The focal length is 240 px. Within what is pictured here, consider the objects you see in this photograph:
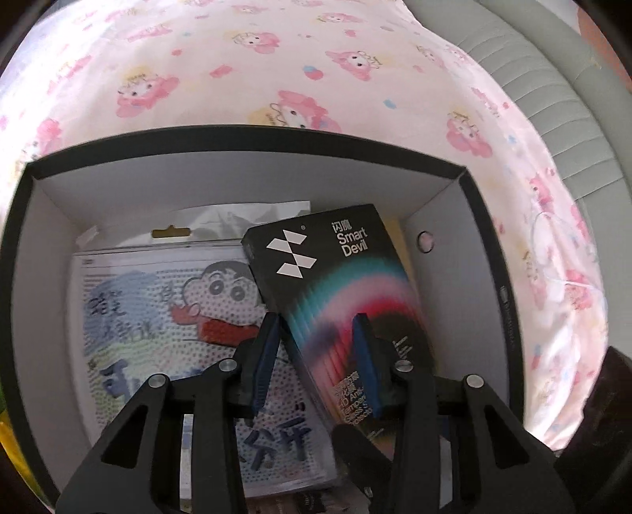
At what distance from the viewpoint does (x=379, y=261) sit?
16.2 centimetres

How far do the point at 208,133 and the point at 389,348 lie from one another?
4.87 inches

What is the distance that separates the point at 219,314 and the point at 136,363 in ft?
0.21

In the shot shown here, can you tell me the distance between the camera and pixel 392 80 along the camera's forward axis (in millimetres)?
265

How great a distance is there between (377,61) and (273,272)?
14.14 inches

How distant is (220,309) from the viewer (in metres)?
0.13

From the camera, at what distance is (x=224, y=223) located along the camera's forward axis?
14.8 cm

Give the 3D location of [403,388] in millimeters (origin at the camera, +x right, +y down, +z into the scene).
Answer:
(30, 44, 70)

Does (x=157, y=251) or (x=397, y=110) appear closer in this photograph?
(x=157, y=251)

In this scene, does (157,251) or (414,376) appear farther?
(157,251)

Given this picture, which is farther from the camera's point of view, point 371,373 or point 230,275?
point 230,275

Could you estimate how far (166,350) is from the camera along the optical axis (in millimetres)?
113

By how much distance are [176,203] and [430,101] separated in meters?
0.34

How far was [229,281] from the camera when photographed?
0.14m

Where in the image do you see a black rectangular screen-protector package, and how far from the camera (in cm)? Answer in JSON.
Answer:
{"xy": [336, 285], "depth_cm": 14.2}

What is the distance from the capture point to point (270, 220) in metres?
0.16

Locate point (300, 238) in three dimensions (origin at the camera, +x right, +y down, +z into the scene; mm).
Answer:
(-8, -12, 142)

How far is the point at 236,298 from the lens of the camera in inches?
5.27

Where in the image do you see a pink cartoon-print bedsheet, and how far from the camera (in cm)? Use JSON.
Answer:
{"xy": [277, 59], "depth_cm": 24.9}
